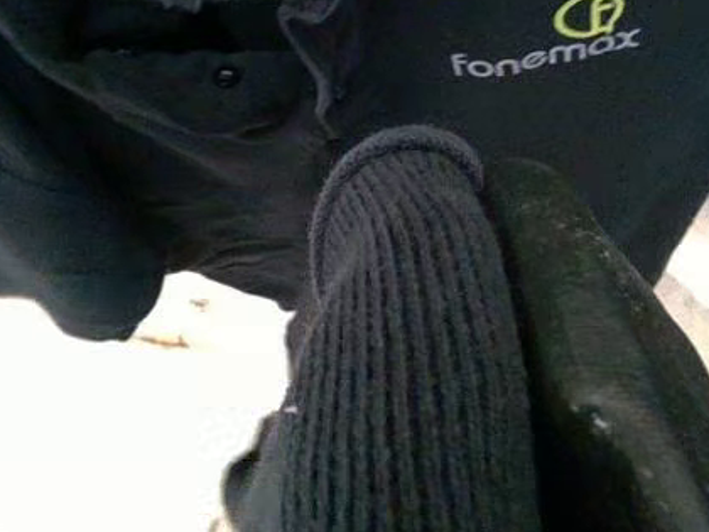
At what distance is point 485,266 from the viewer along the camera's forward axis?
0.211ft

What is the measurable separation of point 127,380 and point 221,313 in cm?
12.3

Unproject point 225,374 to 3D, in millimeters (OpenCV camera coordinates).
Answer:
(-140, 116, 757)

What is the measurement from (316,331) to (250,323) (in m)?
0.726

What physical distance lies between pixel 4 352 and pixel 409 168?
82.3cm

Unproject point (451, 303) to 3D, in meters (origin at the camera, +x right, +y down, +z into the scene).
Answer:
(0.009, 0.003, 0.061)

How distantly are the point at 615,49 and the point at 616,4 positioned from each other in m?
0.028

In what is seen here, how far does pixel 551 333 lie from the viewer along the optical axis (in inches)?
2.44

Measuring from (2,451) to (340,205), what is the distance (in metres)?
0.784

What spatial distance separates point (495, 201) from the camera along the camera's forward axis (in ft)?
0.252

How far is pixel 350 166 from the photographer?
2.98 inches

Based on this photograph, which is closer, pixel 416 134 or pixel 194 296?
pixel 416 134

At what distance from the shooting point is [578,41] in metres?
0.232

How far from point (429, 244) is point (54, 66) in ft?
0.487

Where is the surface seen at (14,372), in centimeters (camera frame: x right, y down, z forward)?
(-37.7, 11.7, 77.3)

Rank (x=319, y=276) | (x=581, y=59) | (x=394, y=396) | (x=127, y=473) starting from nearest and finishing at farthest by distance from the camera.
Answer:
(x=394, y=396) → (x=319, y=276) → (x=581, y=59) → (x=127, y=473)

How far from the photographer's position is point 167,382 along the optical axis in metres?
0.756

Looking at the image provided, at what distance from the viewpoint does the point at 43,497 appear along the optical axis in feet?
2.348

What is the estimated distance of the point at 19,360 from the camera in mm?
779

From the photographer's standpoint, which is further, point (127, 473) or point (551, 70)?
point (127, 473)

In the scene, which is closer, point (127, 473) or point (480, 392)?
point (480, 392)

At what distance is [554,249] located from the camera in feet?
0.224

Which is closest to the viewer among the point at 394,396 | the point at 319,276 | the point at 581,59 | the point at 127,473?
the point at 394,396
